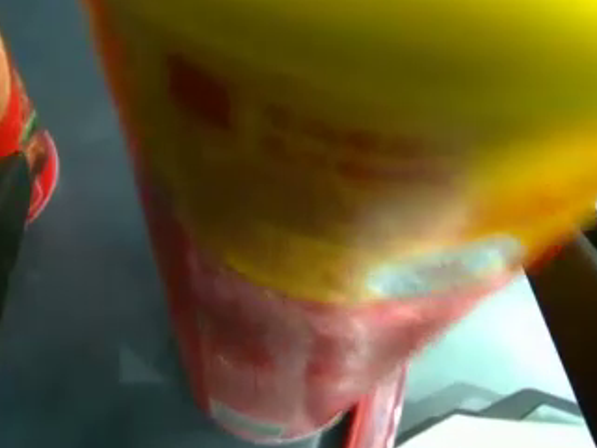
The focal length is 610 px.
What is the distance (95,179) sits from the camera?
0.246m

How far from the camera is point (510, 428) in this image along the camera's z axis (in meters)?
0.962

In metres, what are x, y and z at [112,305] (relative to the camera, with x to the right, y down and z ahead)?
(-0.071, 0.031, 0.225)

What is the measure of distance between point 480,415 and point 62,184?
2.835 ft

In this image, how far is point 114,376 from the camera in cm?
21.6

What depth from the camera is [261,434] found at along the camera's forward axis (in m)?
0.200

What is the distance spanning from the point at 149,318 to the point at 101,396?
33 millimetres

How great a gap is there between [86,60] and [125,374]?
0.149 meters

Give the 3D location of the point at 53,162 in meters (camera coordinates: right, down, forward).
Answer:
(-0.102, -0.025, 0.240)

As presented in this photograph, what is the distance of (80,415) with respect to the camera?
0.210 meters

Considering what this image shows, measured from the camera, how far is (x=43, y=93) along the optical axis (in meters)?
0.264

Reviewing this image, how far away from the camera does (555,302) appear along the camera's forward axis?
0.109 metres

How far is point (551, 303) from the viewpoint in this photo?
110 mm

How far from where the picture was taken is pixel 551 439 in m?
0.965

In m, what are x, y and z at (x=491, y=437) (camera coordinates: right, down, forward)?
(0.282, 0.316, 0.951)

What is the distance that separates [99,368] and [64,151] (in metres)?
0.096
